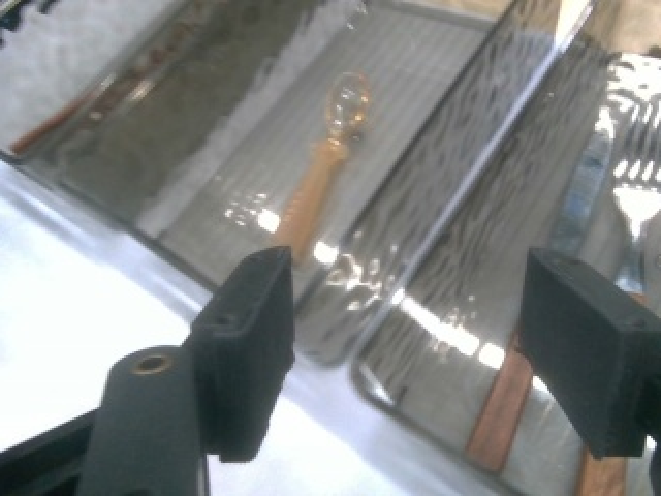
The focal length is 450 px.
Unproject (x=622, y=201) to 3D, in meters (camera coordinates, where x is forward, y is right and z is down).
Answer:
(0.220, 0.152, -0.024)

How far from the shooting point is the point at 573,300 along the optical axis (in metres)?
0.077

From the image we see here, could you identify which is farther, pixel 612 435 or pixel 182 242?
pixel 182 242

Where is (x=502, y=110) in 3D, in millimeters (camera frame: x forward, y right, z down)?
(255, 101, -80)

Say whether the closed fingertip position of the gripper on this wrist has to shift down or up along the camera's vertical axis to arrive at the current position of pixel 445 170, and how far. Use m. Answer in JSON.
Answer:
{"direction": "up", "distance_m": 0.048}

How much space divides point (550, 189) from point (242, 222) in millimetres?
180

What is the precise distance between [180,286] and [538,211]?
20.8 cm

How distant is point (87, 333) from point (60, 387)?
0.032m

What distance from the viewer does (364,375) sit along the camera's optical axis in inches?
5.83

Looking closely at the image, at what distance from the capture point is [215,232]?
284mm

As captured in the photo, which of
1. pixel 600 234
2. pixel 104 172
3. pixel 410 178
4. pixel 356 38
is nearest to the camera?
pixel 410 178

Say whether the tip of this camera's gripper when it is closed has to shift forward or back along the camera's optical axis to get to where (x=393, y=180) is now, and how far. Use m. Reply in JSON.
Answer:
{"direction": "forward", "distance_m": 0.066}

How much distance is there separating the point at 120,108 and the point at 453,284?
197mm

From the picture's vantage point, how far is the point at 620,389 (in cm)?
6.7

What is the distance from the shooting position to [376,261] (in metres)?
0.202

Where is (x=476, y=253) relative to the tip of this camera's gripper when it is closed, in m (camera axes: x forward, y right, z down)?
(0.097, 0.051, -0.006)

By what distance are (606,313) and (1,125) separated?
0.428 m

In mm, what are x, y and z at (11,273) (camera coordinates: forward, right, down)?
(318, -214, 17)

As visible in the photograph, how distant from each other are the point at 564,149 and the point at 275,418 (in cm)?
21.2

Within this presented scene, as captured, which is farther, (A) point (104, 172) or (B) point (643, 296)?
(A) point (104, 172)

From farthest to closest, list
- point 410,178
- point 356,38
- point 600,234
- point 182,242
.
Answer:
point 356,38
point 182,242
point 600,234
point 410,178

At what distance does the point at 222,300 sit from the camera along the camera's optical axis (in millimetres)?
81

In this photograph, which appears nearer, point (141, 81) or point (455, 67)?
point (141, 81)

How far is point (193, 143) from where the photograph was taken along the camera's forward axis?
0.295m

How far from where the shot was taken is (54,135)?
0.248 meters

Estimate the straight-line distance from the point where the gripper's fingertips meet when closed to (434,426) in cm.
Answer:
11.7

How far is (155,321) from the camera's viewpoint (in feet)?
0.879
